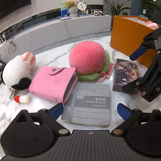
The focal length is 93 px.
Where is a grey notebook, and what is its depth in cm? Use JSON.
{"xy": [89, 102], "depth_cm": 16.5}
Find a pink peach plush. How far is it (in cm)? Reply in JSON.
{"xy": [88, 59], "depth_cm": 17.5}
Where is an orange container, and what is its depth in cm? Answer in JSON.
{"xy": [129, 37], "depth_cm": 23.2}
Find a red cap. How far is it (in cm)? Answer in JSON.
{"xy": [17, 99], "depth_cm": 16.3}
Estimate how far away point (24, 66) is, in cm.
18.3
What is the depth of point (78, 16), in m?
1.143
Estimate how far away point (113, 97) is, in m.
0.189
